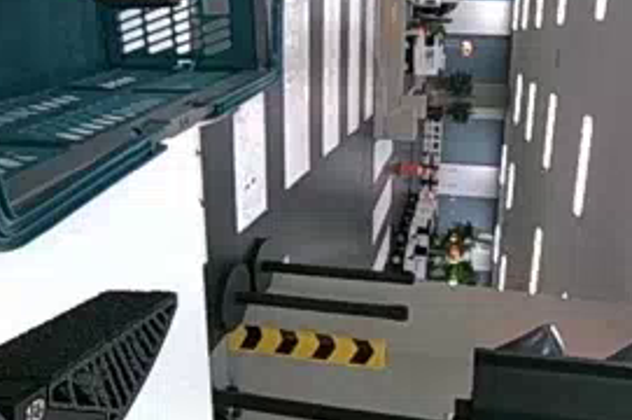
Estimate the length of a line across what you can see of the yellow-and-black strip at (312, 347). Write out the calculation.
Real span ≈ 78.2 cm
Endpoints: (229, 338), (384, 355)
Apparent span = √((384 − 229)² + (355 − 338)²) = 156 px
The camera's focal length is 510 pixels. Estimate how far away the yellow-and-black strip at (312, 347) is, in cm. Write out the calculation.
Distance from the camera = focal length × real span ÷ apparent span = 510 × 78.2 ÷ 156 = 255.7 cm
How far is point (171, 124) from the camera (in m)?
0.284
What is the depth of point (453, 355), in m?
2.386
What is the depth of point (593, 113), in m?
5.918
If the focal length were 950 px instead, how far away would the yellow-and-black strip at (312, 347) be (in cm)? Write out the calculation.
Distance from the camera = focal length × real span ÷ apparent span = 950 × 78.2 ÷ 156 = 476.2 cm
